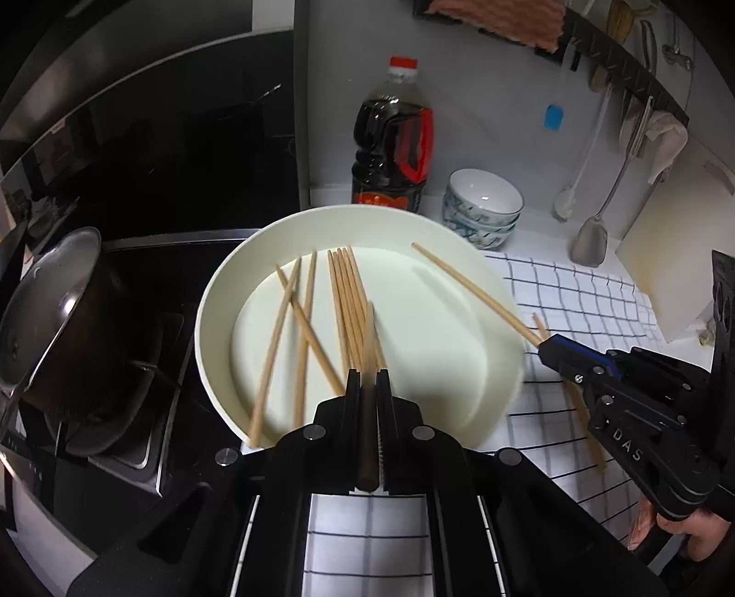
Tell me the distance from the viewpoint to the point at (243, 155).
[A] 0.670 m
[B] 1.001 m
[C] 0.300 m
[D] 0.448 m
C
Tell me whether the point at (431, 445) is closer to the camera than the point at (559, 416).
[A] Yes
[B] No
A
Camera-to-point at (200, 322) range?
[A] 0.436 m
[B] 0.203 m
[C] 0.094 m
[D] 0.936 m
B
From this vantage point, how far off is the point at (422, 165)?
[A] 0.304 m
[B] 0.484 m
A
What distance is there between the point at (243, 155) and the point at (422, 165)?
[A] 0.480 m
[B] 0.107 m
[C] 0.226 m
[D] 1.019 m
C
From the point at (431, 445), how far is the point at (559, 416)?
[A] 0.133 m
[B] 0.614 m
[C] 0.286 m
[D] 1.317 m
C
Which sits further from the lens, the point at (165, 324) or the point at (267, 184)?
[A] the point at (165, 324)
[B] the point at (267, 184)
B
